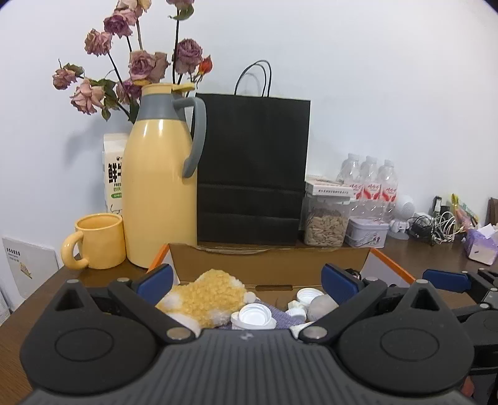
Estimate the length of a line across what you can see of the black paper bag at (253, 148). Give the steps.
True size ≈ 32.4 cm
Edge pixels: (253, 96), (253, 243)
Apparent size = 243 - 96 = 147 px
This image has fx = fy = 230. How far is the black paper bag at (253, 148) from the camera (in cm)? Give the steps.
Distance = focal length * true size / apparent size = 230 * 32.4 / 147 = 50.7 cm
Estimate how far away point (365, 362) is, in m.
0.04
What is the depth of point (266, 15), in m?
0.48
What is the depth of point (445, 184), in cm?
63.3
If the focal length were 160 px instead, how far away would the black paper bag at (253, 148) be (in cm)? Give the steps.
Distance = focal length * true size / apparent size = 160 * 32.4 / 147 = 35.3 cm
